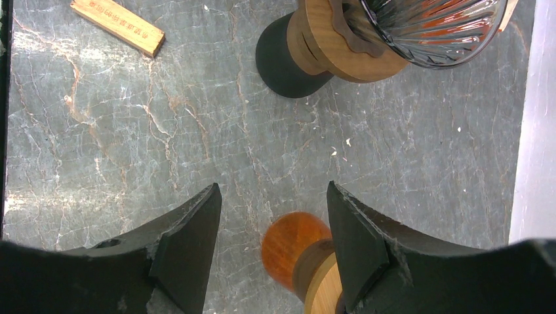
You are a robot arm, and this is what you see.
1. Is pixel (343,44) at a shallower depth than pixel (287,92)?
yes
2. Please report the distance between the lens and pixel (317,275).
about 8.2 in
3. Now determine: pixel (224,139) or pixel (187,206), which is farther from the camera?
pixel (224,139)
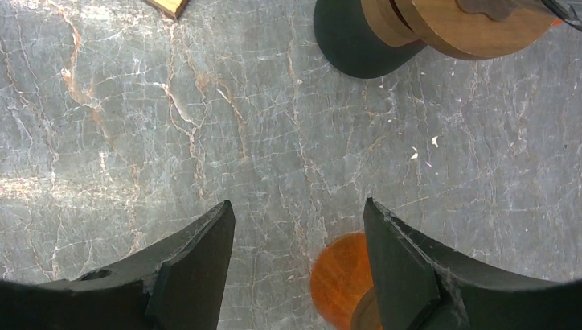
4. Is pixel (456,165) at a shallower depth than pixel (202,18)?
no
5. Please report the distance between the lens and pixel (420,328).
about 3.1 in
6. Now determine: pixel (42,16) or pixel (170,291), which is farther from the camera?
pixel (42,16)
